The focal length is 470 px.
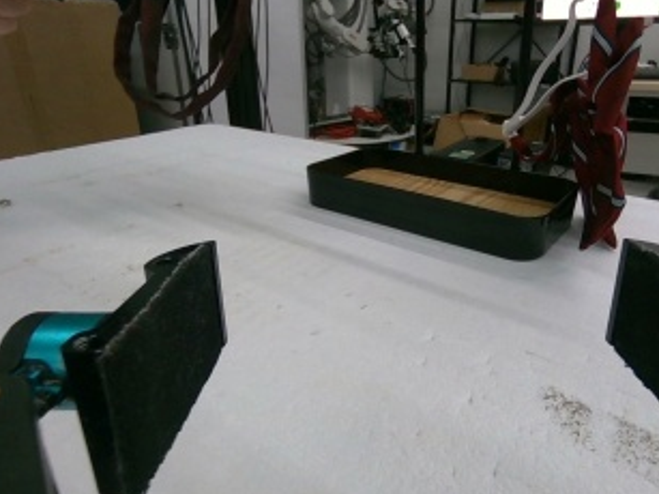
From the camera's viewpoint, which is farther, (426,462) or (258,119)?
(258,119)

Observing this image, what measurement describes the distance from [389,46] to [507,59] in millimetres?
772

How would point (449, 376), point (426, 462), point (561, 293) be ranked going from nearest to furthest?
point (426, 462), point (449, 376), point (561, 293)

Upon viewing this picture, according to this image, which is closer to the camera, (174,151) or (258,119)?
(174,151)

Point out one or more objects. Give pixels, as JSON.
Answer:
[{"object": "dark tie", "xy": [179, 54]}, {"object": "striped red tie", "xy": [599, 127]}]

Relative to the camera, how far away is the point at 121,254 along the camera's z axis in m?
0.32

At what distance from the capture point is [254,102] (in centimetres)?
149.6

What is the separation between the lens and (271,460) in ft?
0.53

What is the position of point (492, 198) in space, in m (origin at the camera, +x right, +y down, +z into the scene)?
(0.131, -0.039, 0.363)

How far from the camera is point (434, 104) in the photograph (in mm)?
3346

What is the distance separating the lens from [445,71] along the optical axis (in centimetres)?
321.3

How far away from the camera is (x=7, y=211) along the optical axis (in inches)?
15.95

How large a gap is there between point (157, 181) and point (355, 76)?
278.4 centimetres

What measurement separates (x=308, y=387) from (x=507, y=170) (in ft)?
0.85

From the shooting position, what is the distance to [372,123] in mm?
2953

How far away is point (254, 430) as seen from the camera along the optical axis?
0.17 m

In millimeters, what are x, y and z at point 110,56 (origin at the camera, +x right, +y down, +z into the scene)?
(-839, -734, 1861)

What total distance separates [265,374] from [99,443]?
0.14 meters
